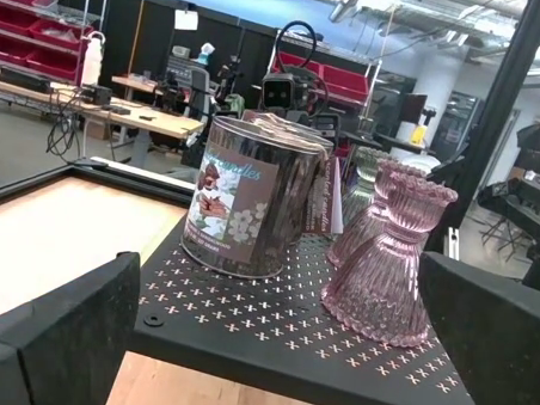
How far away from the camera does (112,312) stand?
0.09 m

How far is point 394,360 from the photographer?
21.1cm

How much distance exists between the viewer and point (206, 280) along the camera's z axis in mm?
234

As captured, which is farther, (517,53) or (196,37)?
(196,37)

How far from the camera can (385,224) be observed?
0.25 meters

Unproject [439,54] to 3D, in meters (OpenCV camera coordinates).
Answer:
(1.843, -1.622, 4.327)

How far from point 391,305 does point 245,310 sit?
0.09 m

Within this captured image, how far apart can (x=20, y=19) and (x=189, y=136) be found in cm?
293.3

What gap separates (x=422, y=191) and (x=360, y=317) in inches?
3.33

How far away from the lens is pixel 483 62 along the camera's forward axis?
4235mm

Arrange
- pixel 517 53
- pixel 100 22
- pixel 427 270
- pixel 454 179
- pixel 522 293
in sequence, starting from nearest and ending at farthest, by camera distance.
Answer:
pixel 522 293
pixel 427 270
pixel 517 53
pixel 454 179
pixel 100 22

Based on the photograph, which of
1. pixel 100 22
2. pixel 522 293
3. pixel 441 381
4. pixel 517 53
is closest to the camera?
pixel 522 293

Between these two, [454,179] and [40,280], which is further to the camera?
[454,179]

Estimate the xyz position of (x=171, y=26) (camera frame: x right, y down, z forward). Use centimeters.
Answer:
(-118.5, -210.0, 456.2)

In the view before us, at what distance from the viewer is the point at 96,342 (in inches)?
3.06

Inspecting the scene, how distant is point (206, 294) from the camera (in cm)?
21.9

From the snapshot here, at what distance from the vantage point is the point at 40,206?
56.8 cm

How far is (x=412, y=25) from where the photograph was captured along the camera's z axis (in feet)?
14.81

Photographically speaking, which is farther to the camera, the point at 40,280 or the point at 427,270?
the point at 40,280

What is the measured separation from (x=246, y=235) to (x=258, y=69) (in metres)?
4.54

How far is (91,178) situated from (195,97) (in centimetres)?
285.3

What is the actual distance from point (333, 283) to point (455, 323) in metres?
0.17

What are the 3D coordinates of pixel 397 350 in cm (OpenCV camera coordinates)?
(7.1, 8.4, 22.0)
